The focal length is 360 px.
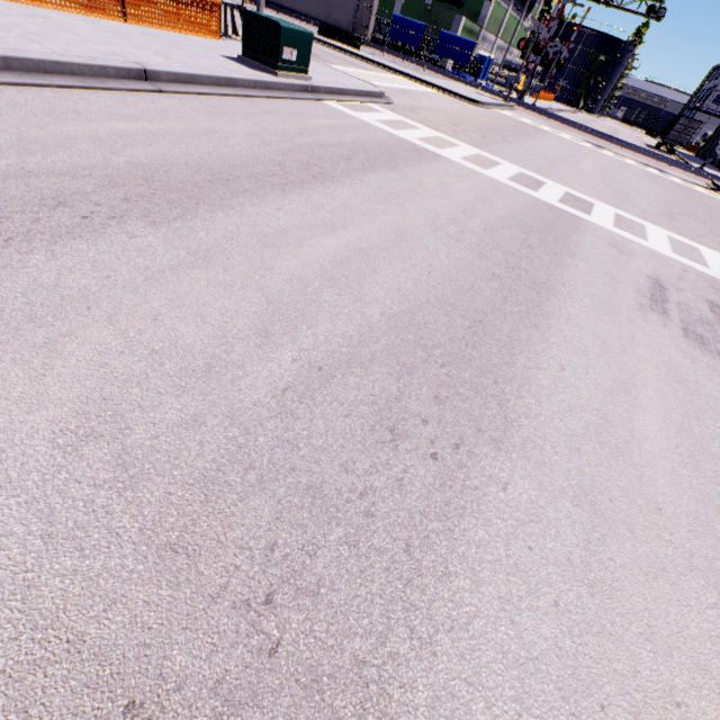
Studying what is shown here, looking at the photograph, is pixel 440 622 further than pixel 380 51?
No

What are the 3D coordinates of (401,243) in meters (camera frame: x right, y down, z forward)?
(0.54, -1.54, 4.77)

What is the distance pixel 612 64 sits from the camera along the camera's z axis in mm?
74125

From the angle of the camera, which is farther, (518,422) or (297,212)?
(297,212)

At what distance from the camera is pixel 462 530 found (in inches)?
83.0

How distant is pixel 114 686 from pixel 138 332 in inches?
77.3

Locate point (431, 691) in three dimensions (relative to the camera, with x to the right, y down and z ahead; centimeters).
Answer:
(31, 142, 155)

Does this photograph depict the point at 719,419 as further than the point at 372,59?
No

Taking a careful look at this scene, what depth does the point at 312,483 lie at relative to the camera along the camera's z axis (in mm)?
2074

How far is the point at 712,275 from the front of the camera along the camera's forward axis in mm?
7828

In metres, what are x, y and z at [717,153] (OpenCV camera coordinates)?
(31.11, -17.98, 31.36)

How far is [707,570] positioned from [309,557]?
260 cm

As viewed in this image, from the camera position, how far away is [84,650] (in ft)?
4.48

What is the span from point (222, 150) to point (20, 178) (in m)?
2.73

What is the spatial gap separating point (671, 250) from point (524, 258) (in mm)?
5652

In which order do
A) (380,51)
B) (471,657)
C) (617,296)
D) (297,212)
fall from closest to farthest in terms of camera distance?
(471,657) → (297,212) → (617,296) → (380,51)

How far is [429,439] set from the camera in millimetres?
2529

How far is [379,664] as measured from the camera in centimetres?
157

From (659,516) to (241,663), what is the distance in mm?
2850

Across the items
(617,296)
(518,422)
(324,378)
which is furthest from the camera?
(617,296)

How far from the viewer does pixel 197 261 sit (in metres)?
3.31

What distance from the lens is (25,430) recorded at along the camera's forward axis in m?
1.87

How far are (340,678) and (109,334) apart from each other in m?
2.41
